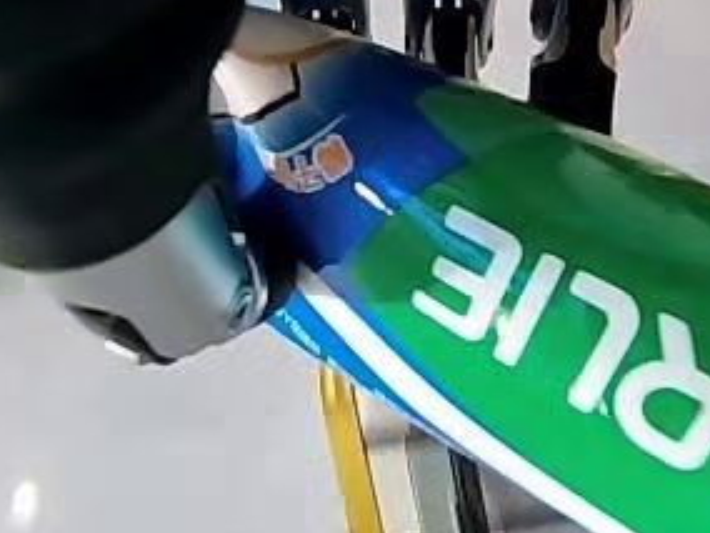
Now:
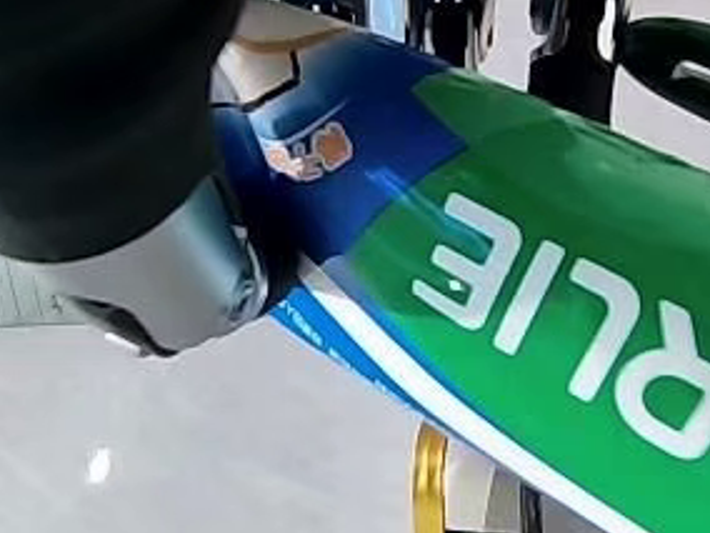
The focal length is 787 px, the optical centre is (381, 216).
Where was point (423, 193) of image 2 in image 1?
moved
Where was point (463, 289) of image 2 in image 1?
moved
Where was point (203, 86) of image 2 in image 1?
on the gripper
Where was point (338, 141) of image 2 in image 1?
moved
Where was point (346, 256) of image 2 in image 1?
moved
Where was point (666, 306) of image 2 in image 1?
moved
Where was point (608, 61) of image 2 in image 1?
on the gripper
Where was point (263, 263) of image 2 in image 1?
on the gripper
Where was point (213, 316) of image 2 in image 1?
on the gripper
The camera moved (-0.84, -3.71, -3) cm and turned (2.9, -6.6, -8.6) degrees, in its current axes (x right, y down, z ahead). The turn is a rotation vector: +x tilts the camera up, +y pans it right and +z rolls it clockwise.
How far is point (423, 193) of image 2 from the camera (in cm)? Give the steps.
Same point in image 1: it moved, so can't triangulate
Depth by eye ≈ 10.8 cm
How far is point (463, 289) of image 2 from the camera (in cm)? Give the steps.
Same point in image 1: it moved, so can't triangulate
Depth by eye ≈ 10.3 cm
